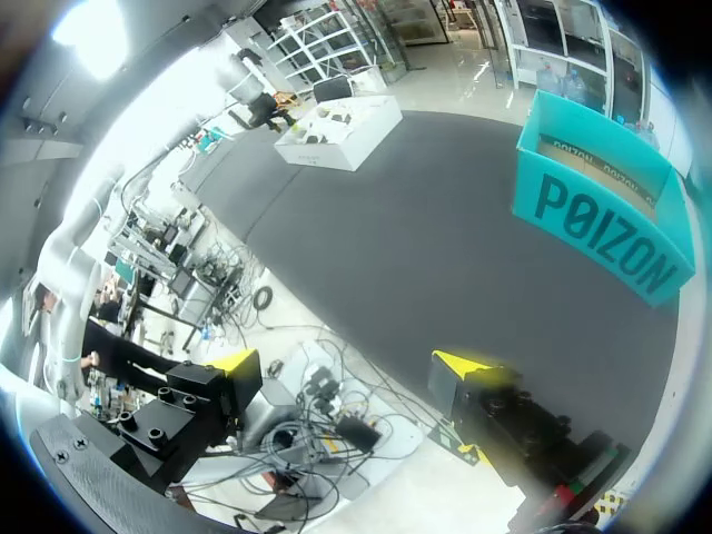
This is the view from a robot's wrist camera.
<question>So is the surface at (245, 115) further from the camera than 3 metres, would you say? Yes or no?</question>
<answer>Yes</answer>
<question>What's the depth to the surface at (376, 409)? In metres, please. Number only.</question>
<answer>0.90</answer>
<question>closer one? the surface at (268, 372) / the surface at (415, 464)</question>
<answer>surface at (415, 464)</answer>
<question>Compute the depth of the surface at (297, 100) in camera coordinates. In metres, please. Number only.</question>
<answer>4.03</answer>
